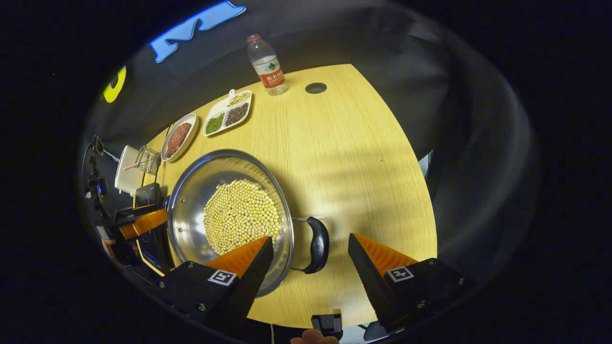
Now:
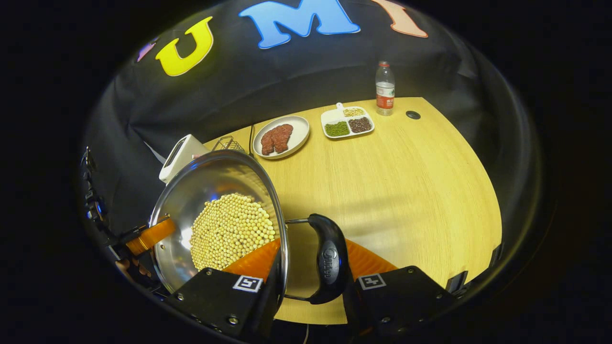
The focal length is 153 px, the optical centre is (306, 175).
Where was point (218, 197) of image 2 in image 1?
[228, 182]
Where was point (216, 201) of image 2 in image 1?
[226, 186]
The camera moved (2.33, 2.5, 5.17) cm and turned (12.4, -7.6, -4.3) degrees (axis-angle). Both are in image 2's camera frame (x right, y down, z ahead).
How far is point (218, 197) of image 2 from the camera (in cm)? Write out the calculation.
Match in image 1: (228, 182)
Lens distortion: too large to triangulate
Depth by eye ≈ 22.3 cm
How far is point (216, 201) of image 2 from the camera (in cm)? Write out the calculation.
Match in image 1: (226, 186)
Lens distortion: too large to triangulate
Depth by eye ≈ 22.1 cm
